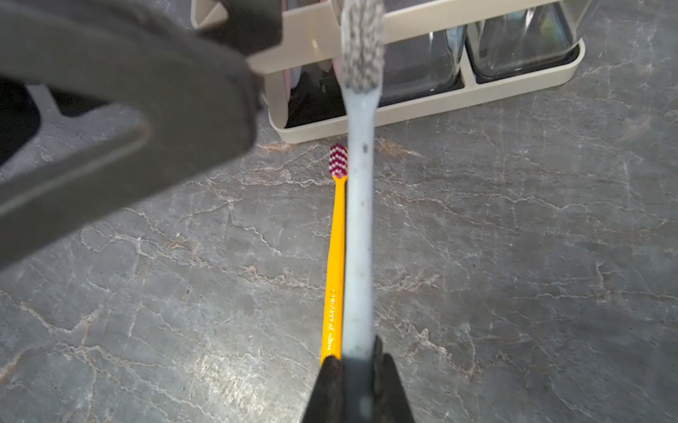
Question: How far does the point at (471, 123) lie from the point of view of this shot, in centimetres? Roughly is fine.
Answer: Around 24 centimetres.

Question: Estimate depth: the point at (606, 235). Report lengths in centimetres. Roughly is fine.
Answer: Around 21 centimetres.

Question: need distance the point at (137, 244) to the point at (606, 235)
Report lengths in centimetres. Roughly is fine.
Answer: Around 33 centimetres.

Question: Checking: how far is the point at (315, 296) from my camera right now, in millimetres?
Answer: Around 238 millimetres.

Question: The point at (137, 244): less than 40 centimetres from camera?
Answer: Yep.

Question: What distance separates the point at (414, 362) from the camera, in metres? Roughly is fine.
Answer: Around 0.21 metres.

